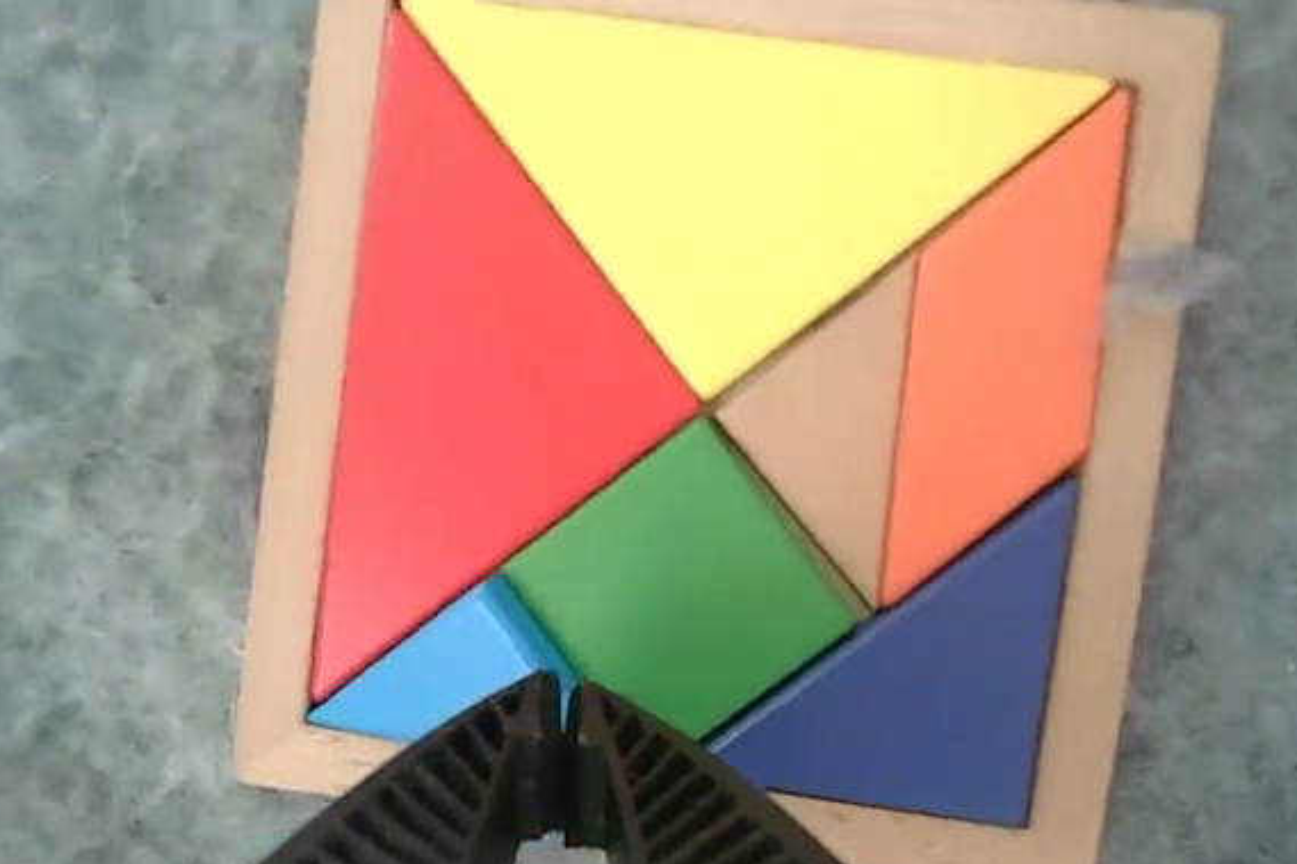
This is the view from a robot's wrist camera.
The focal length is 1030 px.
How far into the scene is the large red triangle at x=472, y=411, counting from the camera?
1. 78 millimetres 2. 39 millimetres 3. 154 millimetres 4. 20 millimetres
3. 154 millimetres
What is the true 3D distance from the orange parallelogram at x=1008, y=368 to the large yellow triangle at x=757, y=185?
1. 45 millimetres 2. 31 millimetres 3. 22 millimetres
1. 45 millimetres
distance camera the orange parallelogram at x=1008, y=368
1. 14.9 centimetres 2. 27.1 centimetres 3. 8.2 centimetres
1. 14.9 centimetres
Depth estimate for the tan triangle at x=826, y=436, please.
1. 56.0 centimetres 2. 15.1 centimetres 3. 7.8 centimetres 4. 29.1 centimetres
2. 15.1 centimetres
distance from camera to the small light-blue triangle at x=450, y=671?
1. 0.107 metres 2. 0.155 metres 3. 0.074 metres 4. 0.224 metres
2. 0.155 metres
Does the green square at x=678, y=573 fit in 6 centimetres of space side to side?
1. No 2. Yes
2. Yes
